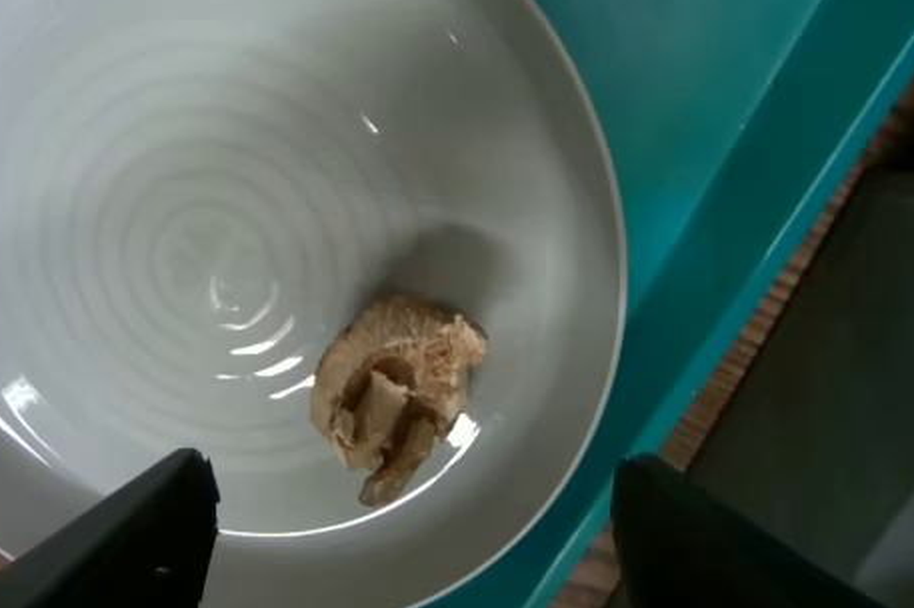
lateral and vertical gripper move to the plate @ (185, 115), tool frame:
Left: 5.2 centimeters, up: 3.8 centimeters.
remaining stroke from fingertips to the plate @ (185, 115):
7.5 centimeters.
